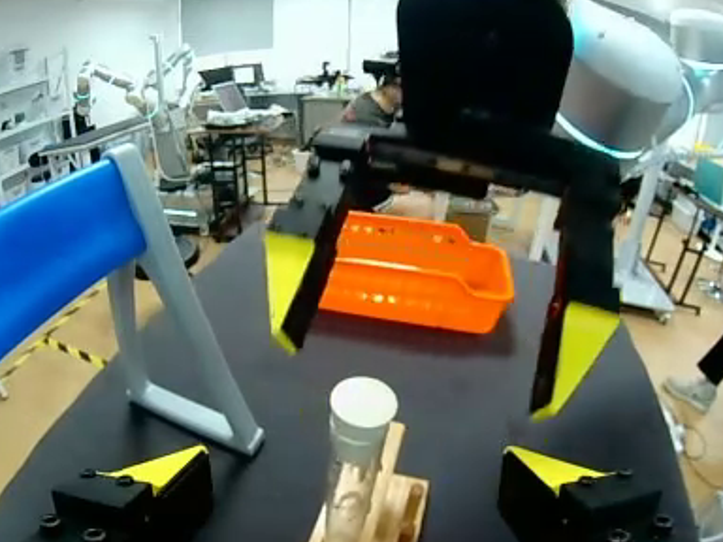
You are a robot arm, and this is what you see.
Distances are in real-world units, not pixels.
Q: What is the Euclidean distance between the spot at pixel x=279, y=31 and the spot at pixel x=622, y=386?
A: 18.9 ft
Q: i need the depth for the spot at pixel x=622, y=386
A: 1.4 ft
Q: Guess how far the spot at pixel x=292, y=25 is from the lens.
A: 15.4 ft
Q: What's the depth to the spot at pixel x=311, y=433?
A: 1.2 ft
